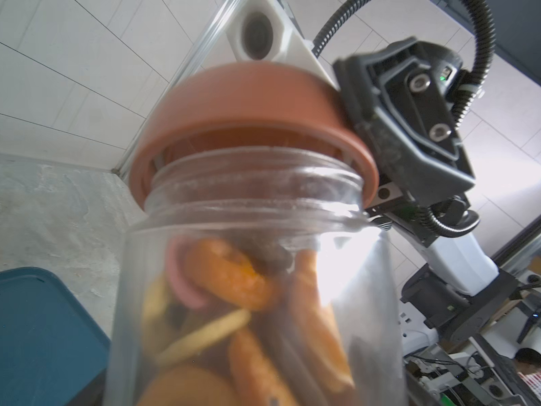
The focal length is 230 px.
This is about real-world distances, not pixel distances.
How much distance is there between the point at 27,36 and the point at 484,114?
3.426ft

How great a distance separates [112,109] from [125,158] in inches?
7.18

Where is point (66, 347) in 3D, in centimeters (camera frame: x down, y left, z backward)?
(17.5, 26.4, -26.5)

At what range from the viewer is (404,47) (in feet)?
0.331

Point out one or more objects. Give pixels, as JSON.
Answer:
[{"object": "cookies", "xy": [230, 277]}, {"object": "brown lid", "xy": [247, 102]}, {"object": "clear plastic jar", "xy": [254, 210]}]

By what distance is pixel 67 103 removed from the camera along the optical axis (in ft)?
1.625

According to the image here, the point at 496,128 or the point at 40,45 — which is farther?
the point at 496,128

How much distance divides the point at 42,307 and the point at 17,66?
1.352 feet

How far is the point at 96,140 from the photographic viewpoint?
2.006 feet

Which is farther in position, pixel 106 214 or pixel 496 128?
pixel 496 128

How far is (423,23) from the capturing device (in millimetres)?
665

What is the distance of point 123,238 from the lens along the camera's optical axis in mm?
500

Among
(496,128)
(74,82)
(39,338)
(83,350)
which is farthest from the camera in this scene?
(496,128)

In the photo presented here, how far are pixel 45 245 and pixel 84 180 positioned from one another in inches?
10.17

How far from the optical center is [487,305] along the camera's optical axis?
0.341 metres

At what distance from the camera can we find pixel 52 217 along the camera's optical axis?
0.400 metres

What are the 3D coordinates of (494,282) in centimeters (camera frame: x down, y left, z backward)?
(10.5, -31.5, -34.2)

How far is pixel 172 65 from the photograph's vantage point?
0.671 meters
